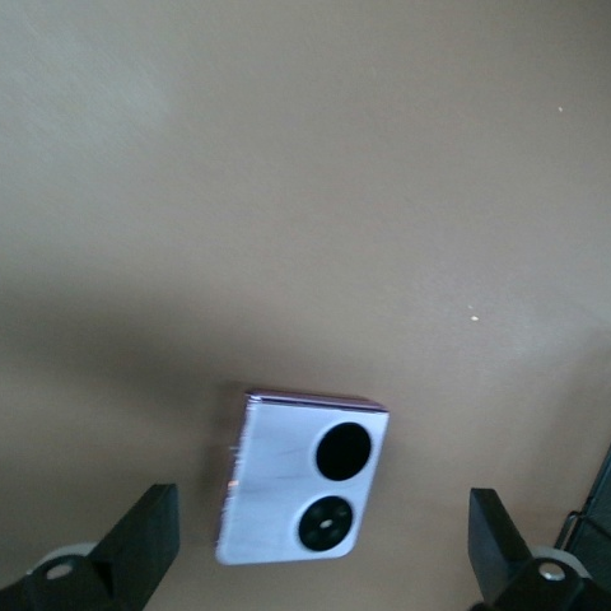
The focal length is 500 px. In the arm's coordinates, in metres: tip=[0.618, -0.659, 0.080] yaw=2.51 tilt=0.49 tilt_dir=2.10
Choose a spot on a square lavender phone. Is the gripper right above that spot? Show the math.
Square lavender phone: pixel (308, 448)
Where the gripper would land: (268, 414)
Gap right in the picture ≈ 0.018 m
Gap up in the picture ≈ -0.023 m
Picture right, in the arm's axes = (cos(yaw), sin(yaw)) = (cos(2.51), sin(2.51)) = (-0.807, 0.590)
Picture up, in the arm's axes = (-sin(yaw), cos(yaw)) = (-0.590, -0.807)
Move = gap right × picture right + gap up × picture up = 0.018 × (-0.807, 0.590) + (-0.023) × (-0.590, -0.807) = (-0.001, 0.029) m
New position = tip + move = (0.618, -0.659) + (-0.001, 0.029) = (0.617, -0.630) m
Length of the move = √((-0.001)² + 0.029²) = 0.029 m
Lined up (within 0.02 m)? 0.029 ≥ 0.02, so no
